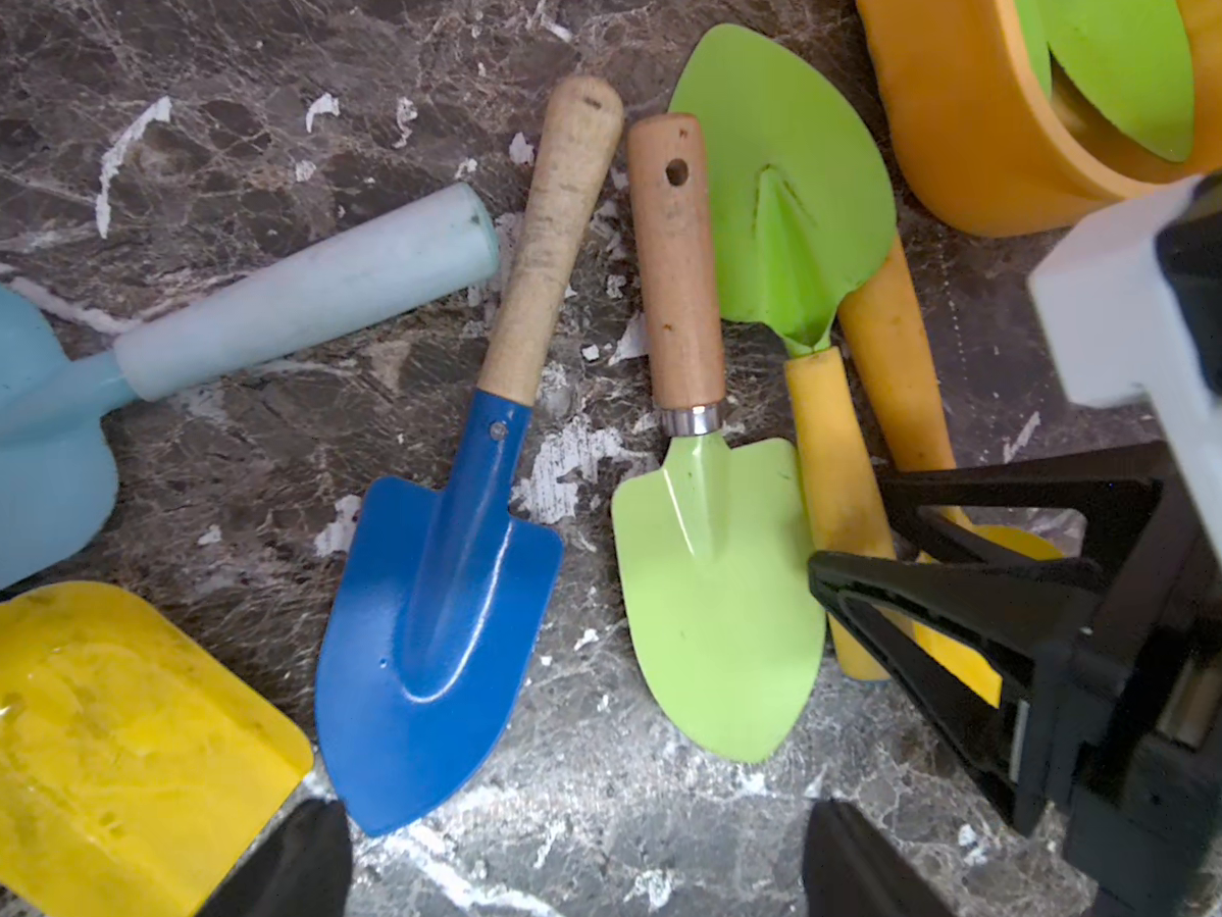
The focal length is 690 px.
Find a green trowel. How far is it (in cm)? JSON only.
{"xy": [715, 546], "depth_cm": 22.4}
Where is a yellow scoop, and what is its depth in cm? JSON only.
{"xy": [103, 767], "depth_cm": 18.4}
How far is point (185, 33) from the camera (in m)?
0.201
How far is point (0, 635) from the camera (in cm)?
17.2
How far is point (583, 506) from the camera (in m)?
0.221
